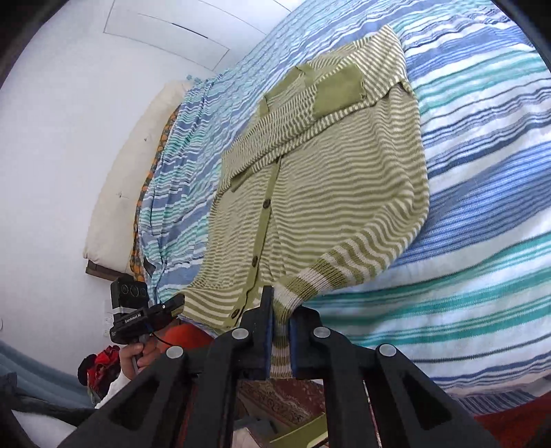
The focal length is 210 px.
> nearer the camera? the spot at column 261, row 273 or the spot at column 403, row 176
the spot at column 403, row 176
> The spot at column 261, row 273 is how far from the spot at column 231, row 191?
26.4 cm
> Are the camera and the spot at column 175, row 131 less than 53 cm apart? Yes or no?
no
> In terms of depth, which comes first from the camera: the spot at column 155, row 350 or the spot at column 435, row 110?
the spot at column 435, row 110
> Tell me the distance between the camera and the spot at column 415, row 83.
15.9 cm
